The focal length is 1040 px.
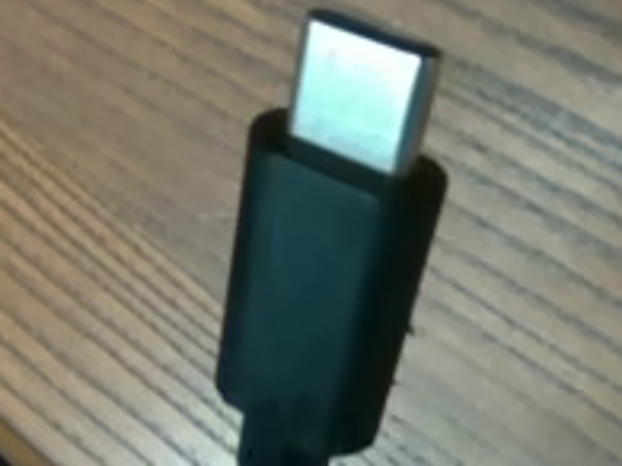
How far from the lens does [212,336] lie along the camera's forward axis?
0.274m

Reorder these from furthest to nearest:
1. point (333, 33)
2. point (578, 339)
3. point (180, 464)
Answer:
1. point (180, 464)
2. point (578, 339)
3. point (333, 33)

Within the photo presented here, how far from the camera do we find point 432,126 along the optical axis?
9.85 inches

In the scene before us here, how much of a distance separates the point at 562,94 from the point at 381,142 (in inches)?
6.64

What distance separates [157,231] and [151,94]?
36 millimetres

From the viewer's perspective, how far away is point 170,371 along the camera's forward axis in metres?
0.279

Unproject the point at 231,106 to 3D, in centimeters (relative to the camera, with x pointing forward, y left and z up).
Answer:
(26.9, 2.1, 3.2)

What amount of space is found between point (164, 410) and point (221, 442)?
1.9 centimetres

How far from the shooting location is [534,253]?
0.798ft

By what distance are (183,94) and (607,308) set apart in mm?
119

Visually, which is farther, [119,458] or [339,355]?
[119,458]

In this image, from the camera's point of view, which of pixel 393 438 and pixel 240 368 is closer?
pixel 240 368

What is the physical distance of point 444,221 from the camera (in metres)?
0.250

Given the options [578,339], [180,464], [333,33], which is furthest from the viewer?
[180,464]

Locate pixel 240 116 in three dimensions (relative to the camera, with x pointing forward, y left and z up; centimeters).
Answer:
(26.8, 1.8, 2.9)

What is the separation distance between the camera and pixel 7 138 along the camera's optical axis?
29.4 cm

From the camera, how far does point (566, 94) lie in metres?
0.239

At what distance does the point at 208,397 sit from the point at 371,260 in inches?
7.94

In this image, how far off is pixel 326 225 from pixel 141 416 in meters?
0.214

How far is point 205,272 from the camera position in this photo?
0.274 meters

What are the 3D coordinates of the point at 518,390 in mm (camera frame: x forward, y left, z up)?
(246, -49, -38)

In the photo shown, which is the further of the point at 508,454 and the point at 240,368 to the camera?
the point at 508,454

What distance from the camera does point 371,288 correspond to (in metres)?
0.082
